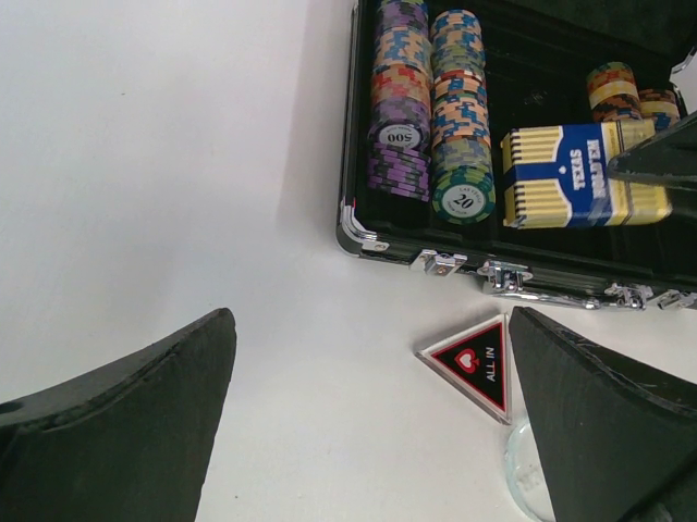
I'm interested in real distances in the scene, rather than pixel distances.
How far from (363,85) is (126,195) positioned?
158 mm

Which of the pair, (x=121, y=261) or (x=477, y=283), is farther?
(x=477, y=283)

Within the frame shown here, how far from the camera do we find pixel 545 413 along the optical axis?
4.60 inches

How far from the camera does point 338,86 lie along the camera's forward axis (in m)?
0.34

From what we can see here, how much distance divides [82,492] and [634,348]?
0.35 m

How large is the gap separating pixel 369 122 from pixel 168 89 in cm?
12.8

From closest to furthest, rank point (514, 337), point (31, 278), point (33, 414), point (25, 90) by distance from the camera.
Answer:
point (33, 414) < point (514, 337) < point (31, 278) < point (25, 90)

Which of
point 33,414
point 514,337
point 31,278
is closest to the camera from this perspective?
point 33,414

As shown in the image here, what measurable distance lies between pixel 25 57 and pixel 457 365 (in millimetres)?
311

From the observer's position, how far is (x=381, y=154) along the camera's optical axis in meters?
0.27

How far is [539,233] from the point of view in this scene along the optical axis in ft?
1.06

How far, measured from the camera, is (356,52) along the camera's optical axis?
0.31m

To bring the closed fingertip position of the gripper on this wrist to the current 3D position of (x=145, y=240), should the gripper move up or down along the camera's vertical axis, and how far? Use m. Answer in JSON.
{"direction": "up", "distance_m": 0.029}

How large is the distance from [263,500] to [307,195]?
0.570 feet

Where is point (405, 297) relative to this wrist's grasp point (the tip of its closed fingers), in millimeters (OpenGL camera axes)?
(28, -4, -141)

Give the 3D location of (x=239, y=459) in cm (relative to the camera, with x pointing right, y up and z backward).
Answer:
(-5.4, -9.9, -23.4)

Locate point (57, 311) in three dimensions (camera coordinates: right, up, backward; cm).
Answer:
(-14.3, -2.5, -23.8)

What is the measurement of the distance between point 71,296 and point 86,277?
0.01 metres

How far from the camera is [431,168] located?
11.66 inches

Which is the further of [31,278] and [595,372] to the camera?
[31,278]

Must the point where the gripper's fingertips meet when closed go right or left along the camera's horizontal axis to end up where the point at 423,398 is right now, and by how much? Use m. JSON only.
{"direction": "right", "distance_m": 0.036}

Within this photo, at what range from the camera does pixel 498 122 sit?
35.7 cm

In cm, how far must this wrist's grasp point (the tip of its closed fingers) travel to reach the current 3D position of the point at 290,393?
12.2

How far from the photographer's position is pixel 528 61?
36.7cm

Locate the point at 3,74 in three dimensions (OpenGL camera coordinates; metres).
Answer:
(-0.194, 0.105, -0.275)

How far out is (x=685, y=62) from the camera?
1.295ft

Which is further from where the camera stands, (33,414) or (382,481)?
(382,481)
